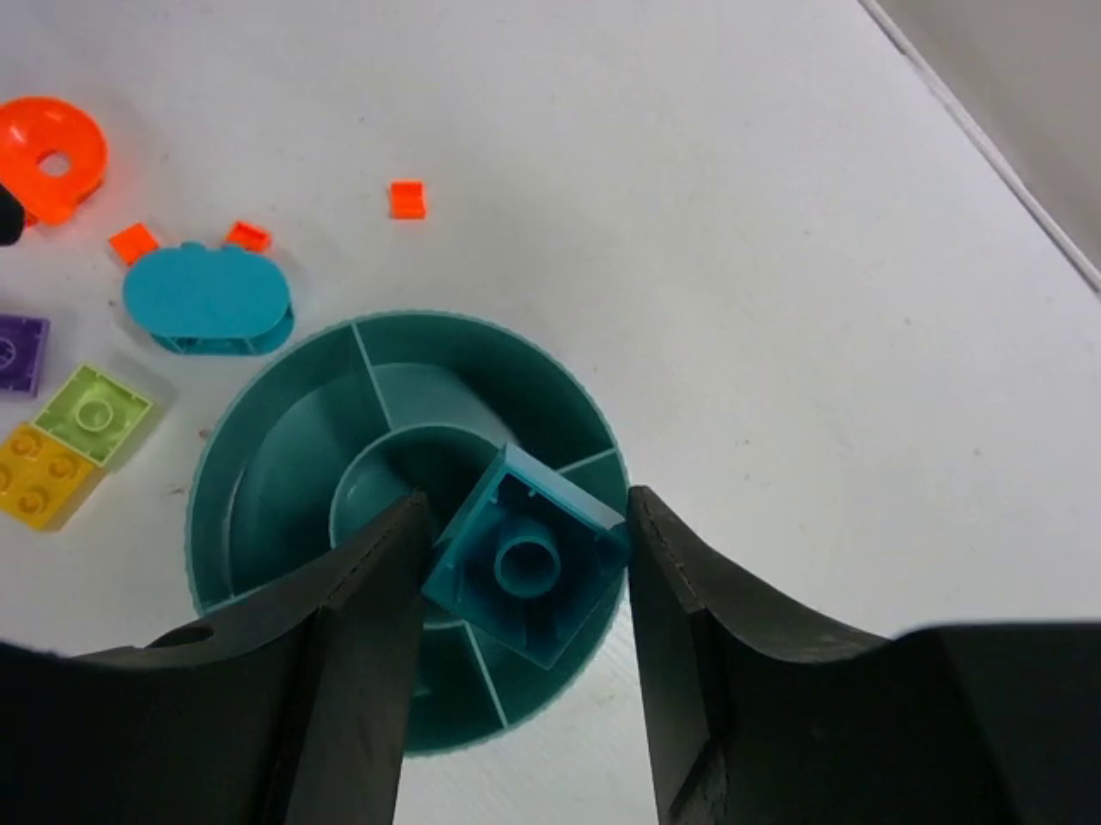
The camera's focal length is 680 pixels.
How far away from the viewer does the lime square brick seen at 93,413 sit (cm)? 27.1 cm from the camera.
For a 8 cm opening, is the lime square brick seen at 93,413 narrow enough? yep
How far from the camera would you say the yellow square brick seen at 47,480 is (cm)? The camera is 26.3 cm from the yellow square brick seen at 47,480.
